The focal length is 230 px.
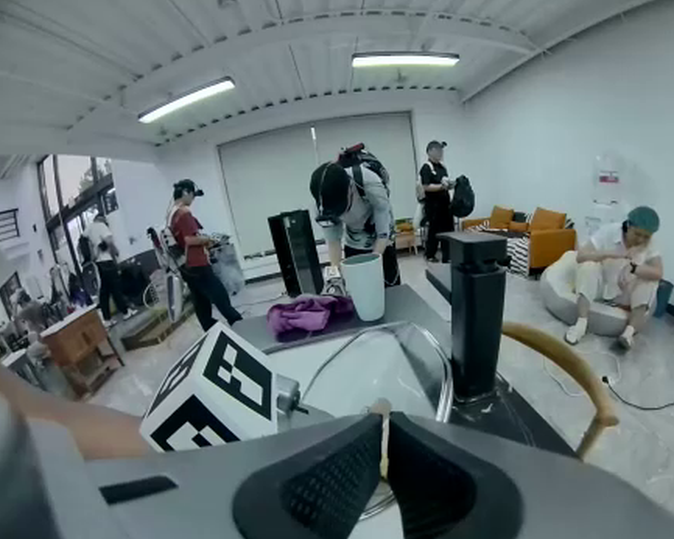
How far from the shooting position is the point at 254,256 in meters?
4.587

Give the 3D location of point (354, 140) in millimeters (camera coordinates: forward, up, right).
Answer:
(3928, 2236, 226)

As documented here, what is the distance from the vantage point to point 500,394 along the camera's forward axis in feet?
0.655

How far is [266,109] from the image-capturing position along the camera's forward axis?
3.765m

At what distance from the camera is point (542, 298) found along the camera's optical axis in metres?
1.508

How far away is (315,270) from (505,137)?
3.324 metres

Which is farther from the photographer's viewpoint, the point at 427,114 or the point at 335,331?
the point at 427,114

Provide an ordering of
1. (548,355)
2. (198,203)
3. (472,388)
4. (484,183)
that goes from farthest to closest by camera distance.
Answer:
(198,203) > (484,183) > (548,355) > (472,388)

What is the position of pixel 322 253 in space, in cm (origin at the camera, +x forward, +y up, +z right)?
(435.8, 29.8, -25.7)

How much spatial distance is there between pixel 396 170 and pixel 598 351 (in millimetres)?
3943

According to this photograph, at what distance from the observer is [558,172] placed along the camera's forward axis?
1.932 meters

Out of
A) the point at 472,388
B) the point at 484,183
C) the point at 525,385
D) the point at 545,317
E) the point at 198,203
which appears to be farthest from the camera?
the point at 198,203

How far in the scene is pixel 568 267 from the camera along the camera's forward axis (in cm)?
136.7

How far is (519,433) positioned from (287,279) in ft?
10.193

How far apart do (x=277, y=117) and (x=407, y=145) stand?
2.263 m

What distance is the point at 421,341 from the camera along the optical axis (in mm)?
337

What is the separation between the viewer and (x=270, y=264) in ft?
14.975

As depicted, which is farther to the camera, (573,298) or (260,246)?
(260,246)

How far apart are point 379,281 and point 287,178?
13.717 ft

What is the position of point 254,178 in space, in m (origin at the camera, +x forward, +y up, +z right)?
(4.196, 1.625, -1.498)

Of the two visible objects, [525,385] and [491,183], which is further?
[491,183]

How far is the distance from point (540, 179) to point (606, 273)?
196.2cm

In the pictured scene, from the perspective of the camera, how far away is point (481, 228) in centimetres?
316.3
